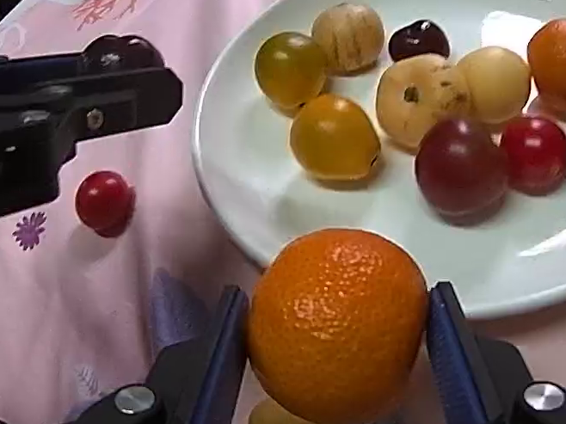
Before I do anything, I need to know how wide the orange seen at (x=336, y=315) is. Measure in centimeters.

Somewhere near 3.7 cm.

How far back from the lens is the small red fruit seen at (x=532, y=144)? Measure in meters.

Around 0.213 m.

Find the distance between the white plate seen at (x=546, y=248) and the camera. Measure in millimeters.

The white plate seen at (x=546, y=248) sits about 206 mm away.

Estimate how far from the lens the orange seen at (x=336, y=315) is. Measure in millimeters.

It's about 104 mm away.

